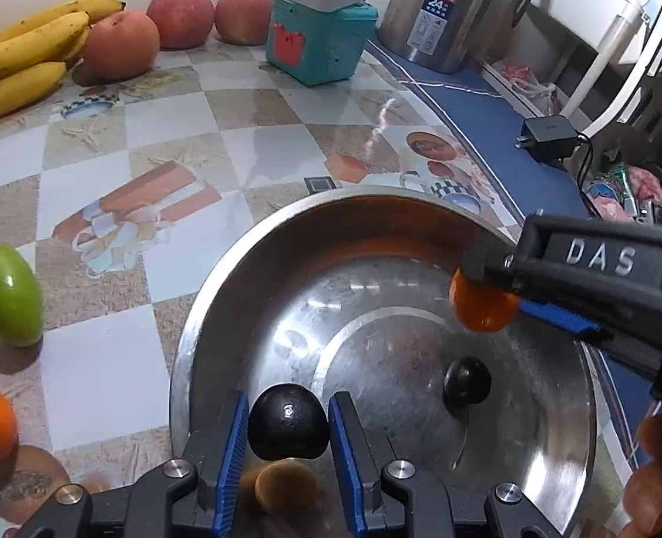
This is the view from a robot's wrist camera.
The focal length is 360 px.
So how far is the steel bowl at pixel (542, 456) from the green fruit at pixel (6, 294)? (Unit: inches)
12.1 inches
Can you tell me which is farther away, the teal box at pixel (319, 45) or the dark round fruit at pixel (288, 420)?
the teal box
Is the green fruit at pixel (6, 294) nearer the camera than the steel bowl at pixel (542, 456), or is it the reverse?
the green fruit
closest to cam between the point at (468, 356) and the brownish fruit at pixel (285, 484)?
the brownish fruit at pixel (285, 484)
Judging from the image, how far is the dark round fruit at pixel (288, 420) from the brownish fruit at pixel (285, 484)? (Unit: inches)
1.6 inches
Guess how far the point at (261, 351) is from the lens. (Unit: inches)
6.6 inches
